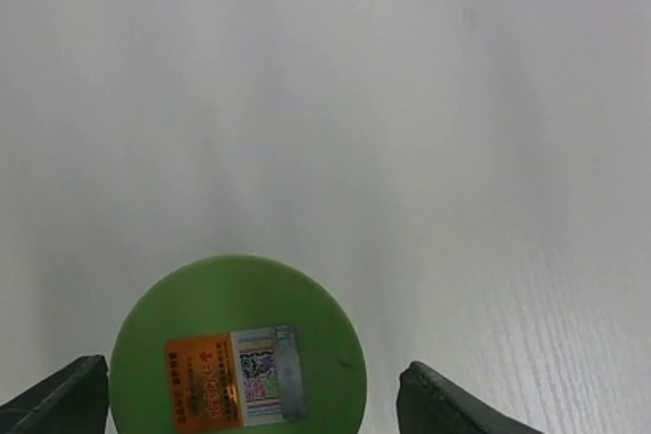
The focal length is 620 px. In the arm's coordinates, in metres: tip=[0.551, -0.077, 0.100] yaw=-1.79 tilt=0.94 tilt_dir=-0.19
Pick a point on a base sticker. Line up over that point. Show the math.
Base sticker: at (234, 380)
Going straight down, the gripper lands at: (248, 378)
Gap right in the picture: about 0.000 m
Gap up in the picture: about 0.002 m
Picture right, in the arm's axes = (cos(yaw), sin(yaw)) = (cos(-1.79), sin(-1.79)) = (-0.217, -0.976)
Picture up, in the arm's axes = (-sin(yaw), cos(yaw)) = (0.976, -0.217)
Move = gap right * picture right + gap up * picture up = 0.000 * (-0.217, -0.976) + 0.002 * (0.976, -0.217) = (0.002, 0.000) m
Target = tip + move = (0.551, -0.077) + (0.002, 0.000) = (0.553, -0.077) m
Length of the move = sqrt(0.002^2 + 0.000^2) = 0.002 m
Lined up to begin with (within 0.02 m)? 0.002 < 0.02, so yes
